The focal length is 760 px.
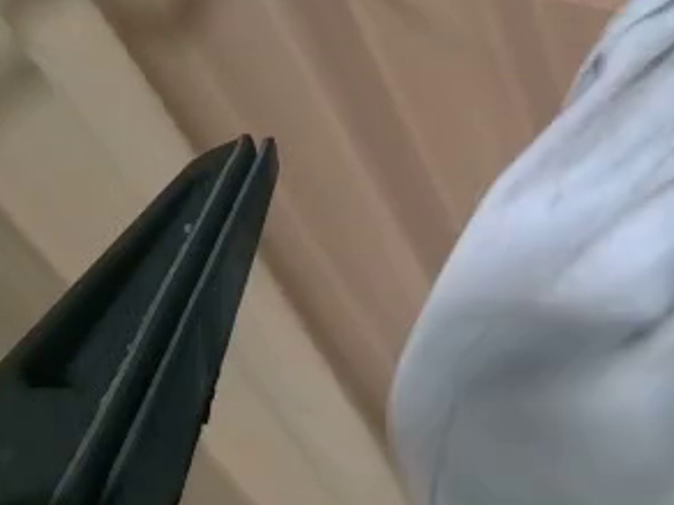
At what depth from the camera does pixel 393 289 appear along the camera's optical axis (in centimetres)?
91.3

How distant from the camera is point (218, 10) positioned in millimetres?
731

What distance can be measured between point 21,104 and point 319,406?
441 millimetres

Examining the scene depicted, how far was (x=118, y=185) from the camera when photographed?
0.774 metres

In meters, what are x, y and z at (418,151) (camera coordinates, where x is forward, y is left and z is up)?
(0.859, -0.094, 0.117)

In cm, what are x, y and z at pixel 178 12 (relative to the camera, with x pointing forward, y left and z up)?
(73.8, 14.6, 22.8)

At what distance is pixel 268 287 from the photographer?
2.640ft

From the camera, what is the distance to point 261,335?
2.802 ft

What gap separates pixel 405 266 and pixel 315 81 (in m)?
0.256

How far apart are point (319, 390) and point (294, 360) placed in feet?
0.180

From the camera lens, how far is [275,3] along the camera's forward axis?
716 mm

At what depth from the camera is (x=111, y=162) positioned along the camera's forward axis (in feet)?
2.312

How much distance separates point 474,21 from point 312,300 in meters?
0.360

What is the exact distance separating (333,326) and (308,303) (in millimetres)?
48

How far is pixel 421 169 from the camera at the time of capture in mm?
867

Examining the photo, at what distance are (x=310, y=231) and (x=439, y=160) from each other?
0.169 m

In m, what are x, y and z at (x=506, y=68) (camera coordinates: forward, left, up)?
(0.844, -0.195, 0.215)

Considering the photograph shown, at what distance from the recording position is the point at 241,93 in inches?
30.47
